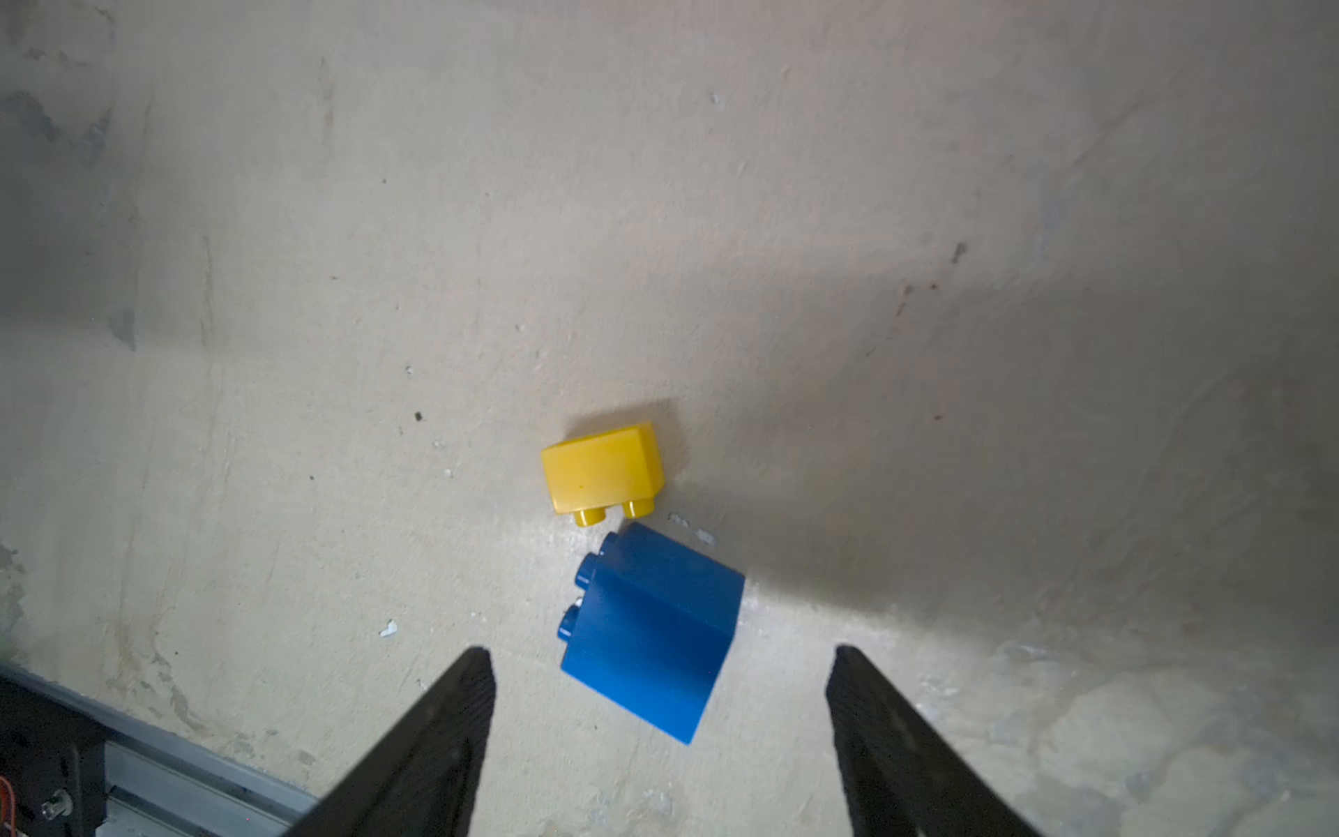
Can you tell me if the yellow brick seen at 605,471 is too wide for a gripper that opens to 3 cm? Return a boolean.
False
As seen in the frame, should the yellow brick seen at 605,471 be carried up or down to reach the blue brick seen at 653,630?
down
